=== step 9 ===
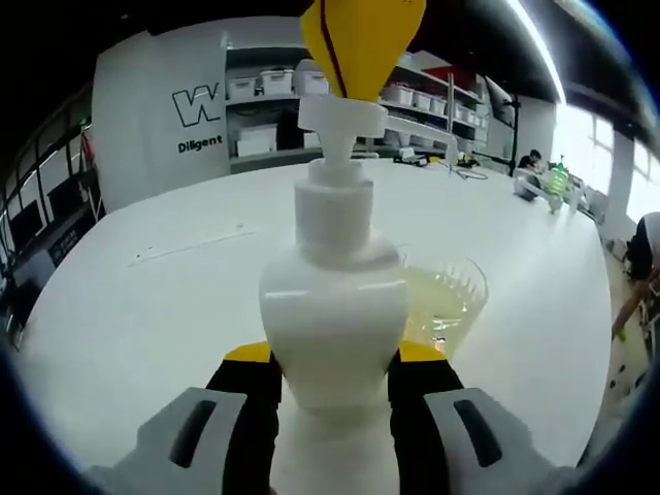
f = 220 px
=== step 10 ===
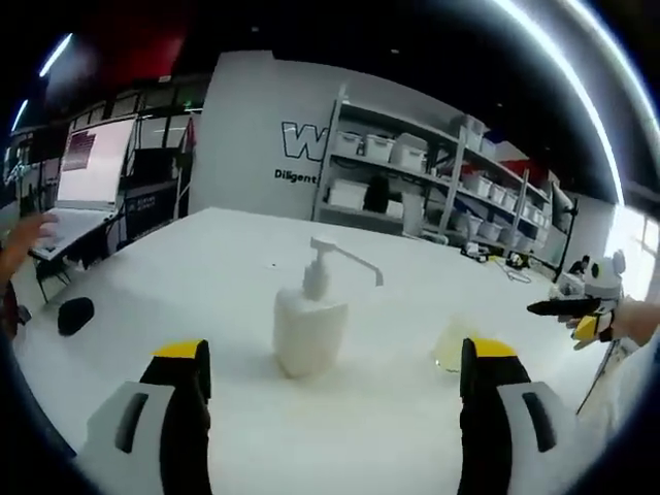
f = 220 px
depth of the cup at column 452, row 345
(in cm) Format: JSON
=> {"estimate_cm": 29.9}
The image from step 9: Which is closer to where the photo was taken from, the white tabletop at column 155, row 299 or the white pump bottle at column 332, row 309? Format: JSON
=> {"estimate": "white pump bottle"}
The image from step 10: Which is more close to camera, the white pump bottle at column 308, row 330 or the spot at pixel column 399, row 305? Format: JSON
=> {"estimate": "white pump bottle at column 308, row 330"}
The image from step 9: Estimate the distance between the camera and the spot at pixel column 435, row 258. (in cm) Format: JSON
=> {"estimate_cm": 30.6}
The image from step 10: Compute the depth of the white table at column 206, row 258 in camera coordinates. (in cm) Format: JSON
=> {"estimate_cm": 52.5}
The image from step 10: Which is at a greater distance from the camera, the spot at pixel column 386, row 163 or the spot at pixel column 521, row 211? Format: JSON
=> {"estimate": "spot at pixel column 521, row 211"}
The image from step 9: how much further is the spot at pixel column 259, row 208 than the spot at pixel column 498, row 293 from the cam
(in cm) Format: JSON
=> {"estimate_cm": 24.8}
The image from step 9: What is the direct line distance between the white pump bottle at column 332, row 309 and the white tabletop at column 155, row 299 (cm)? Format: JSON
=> {"estimate_cm": 28.9}
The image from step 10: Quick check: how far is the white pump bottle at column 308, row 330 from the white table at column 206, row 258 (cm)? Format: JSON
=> {"estimate_cm": 44.3}
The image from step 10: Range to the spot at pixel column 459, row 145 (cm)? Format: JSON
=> {"estimate_cm": 204.0}
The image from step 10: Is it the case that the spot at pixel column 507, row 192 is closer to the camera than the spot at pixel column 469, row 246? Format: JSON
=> {"estimate": false}
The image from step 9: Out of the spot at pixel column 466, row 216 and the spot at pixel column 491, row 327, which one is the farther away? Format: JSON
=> {"estimate": "spot at pixel column 466, row 216"}
